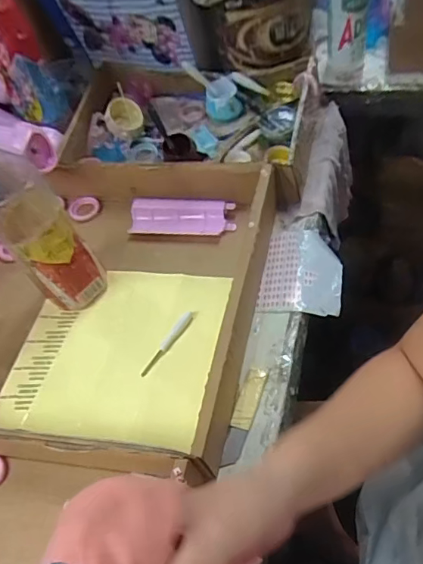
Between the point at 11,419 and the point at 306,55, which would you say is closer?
the point at 11,419

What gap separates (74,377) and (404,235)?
73.9cm

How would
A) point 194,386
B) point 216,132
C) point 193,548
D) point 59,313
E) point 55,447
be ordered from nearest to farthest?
point 193,548 < point 55,447 < point 194,386 < point 59,313 < point 216,132

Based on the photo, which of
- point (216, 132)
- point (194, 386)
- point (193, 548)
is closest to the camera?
point (193, 548)

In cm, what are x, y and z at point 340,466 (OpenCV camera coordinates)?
(8.8, 12.6, 29.4)

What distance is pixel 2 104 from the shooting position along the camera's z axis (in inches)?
28.78

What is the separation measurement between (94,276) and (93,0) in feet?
1.092

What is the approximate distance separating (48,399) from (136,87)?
467mm

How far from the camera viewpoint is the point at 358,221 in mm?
961

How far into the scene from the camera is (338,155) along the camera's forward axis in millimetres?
659

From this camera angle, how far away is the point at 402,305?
1008 mm

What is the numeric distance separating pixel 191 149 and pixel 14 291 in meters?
0.267

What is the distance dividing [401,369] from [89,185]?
451 mm

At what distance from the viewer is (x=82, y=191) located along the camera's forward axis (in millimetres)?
670

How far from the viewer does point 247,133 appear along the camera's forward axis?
2.233 ft

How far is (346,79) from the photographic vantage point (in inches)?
28.84

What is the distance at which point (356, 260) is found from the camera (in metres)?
1.004

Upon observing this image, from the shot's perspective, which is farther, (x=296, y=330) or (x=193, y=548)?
(x=296, y=330)

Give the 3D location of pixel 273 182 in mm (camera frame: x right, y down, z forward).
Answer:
(74, -95, 569)

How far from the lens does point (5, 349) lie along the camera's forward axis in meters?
0.560

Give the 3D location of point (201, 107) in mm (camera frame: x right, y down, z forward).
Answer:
(-2, -209, 742)

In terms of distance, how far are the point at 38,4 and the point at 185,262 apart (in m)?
0.357

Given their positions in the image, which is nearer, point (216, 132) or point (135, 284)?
point (135, 284)
